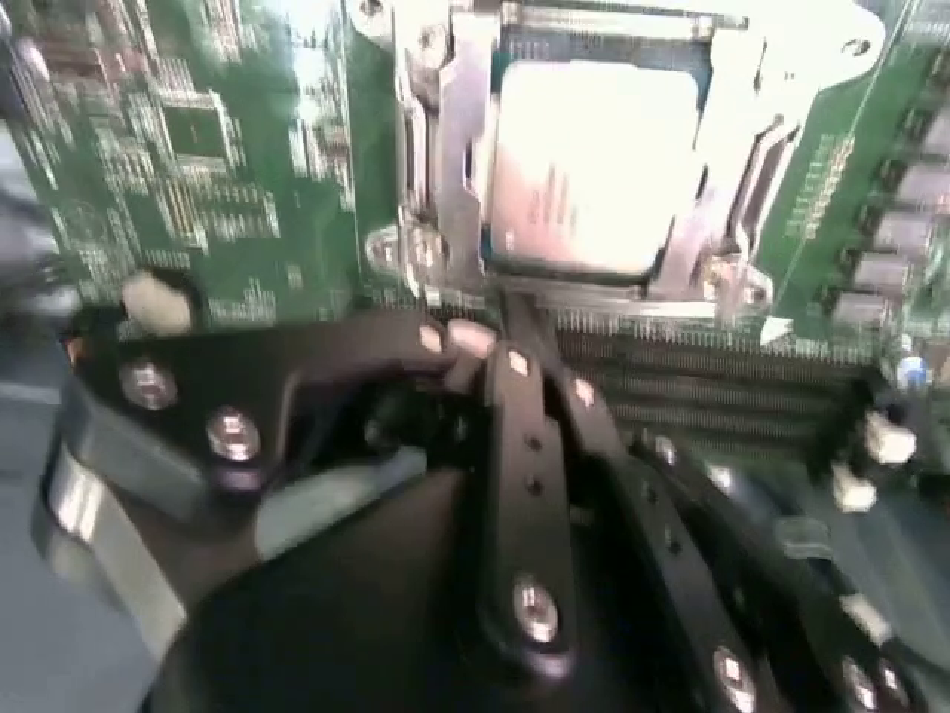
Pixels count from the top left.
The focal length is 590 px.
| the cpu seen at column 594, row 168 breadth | 0.045 meters |
